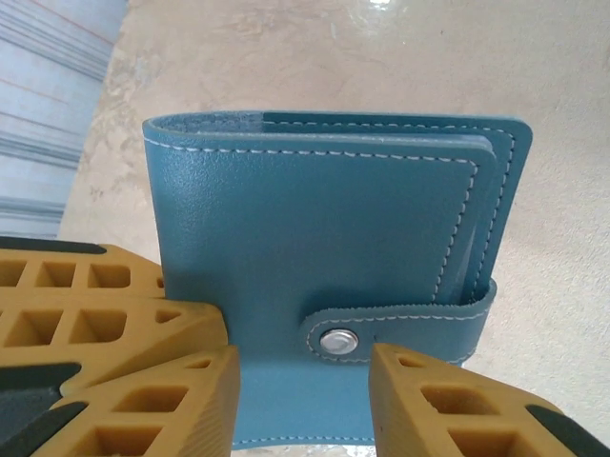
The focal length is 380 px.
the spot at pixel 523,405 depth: 0.06 m
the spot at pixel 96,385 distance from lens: 0.07 m
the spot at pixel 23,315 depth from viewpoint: 0.08 m
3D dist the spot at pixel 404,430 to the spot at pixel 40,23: 0.50 m
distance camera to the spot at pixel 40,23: 0.39 m
